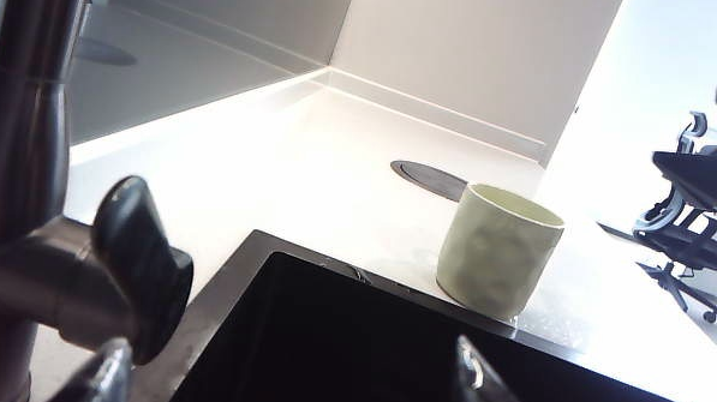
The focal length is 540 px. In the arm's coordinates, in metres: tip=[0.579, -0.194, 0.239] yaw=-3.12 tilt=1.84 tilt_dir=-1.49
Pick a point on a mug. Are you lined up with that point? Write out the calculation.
Mug: pixel (497, 247)
Where the gripper would land if lowered straight down: below the picture
Error right in the picture: about 0.162 m
Error up in the picture: about 0.341 m
Picture right, in the arm's axes = (cos(yaw), sin(yaw)) = (cos(-3.12), sin(-3.12)) = (-1.000, -0.022)
Picture up, in the arm's axes = (-sin(yaw), cos(yaw)) = (0.022, -1.000)
Move = error right * picture right + error up * picture up = 0.162 * (-1.000, -0.022) + 0.341 * (0.022, -1.000) = (-0.154, -0.345) m
Goal = tip + move = (0.579, -0.194) + (-0.154, -0.345) = (0.425, -0.539) m
Distance to move = sqrt((-0.154)^2 + (-0.345)^2) = 0.378 m
Lined up (within 0.02 m)? 0.378 >= 0.02, so no
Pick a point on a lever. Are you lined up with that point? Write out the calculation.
Lever: pixel (142, 268)
Where the gripper would land if lowered straight down: below the picture
Error right in the picture: about -0.044 m
Error up in the picture: about 0.059 m
Picture right, in the arm's axes = (cos(yaw), sin(yaw)) = (cos(-3.12), sin(-3.12)) = (-1.000, -0.022)
Picture up, in the arm's axes = (-sin(yaw), cos(yaw)) = (0.022, -1.000)
Move = error right * picture right + error up * picture up = -0.044 * (-1.000, -0.022) + 0.059 * (0.022, -1.000) = (0.045, -0.058) m
Goal = tip + move = (0.579, -0.194) + (0.045, -0.058) = (0.624, -0.252) m
Distance to move = sqrt(0.045^2 + (-0.058)^2) = 0.073 m
Lined up (within 0.02 m)? 0.073 >= 0.02, so no
